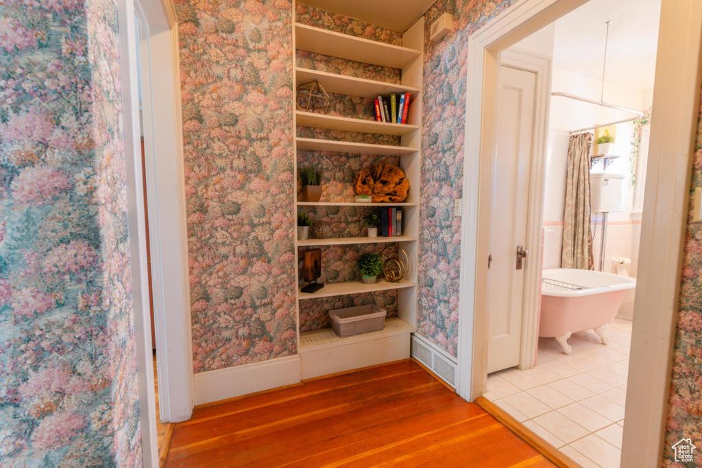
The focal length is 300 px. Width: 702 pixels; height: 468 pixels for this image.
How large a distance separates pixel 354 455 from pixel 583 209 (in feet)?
11.9

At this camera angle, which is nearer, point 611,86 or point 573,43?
point 573,43

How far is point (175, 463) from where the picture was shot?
146cm

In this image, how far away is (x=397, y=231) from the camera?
2.56 meters

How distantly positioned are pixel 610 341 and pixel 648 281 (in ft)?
8.42

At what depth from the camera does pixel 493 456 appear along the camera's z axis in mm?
1508

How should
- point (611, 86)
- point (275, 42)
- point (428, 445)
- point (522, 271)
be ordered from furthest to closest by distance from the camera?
point (611, 86) > point (522, 271) > point (275, 42) > point (428, 445)

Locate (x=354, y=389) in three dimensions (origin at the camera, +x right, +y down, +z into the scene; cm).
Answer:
(2, 109, 206)

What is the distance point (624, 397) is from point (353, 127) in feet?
8.87

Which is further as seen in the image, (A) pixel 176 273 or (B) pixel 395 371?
(B) pixel 395 371

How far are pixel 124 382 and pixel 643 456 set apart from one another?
1.69 m

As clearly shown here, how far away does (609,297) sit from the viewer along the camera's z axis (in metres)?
2.68

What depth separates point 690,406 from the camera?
0.98 meters

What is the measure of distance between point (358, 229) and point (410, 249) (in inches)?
19.1

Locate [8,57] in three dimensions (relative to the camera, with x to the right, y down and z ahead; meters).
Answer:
(-0.56, -0.29, 0.48)

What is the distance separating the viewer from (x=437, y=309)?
7.27 feet

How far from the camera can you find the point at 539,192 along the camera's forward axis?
222 centimetres

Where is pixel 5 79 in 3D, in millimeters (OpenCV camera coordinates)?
(-564, -253, 481)

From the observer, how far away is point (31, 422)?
0.50 m

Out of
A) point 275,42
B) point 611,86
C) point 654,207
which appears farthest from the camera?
point 611,86

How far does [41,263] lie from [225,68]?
5.50 ft

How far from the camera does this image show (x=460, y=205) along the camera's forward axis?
197cm

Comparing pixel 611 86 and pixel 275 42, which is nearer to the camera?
pixel 275 42
